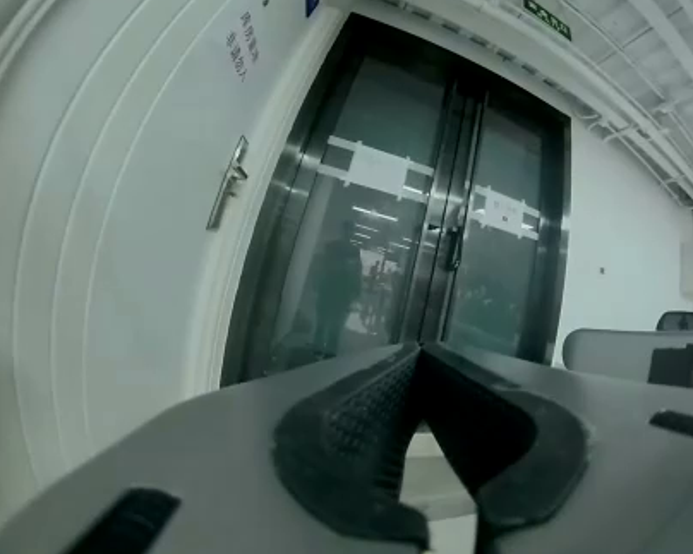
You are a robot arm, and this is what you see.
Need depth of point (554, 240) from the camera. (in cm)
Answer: 137.6 cm
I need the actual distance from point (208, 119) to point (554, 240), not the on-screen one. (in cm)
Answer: 195.8 cm
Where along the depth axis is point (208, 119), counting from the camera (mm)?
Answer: 596 mm
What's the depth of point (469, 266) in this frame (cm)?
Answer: 141.2 cm
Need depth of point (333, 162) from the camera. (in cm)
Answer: 134.1 cm
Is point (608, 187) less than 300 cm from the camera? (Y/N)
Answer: Y
